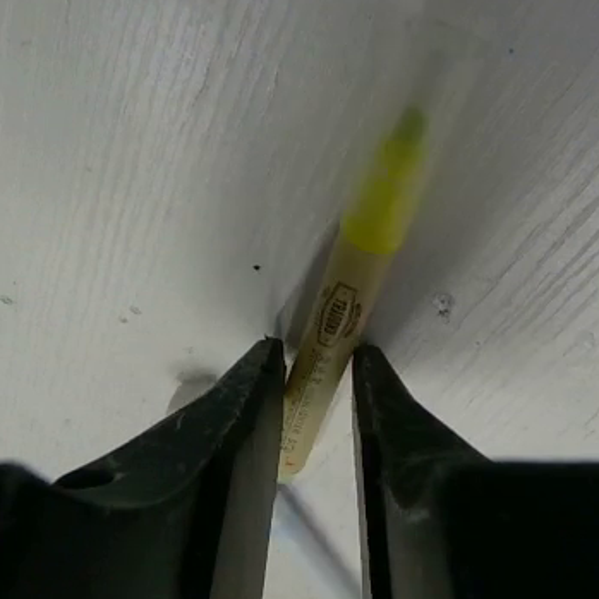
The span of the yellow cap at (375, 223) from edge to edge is 1.0 cm.
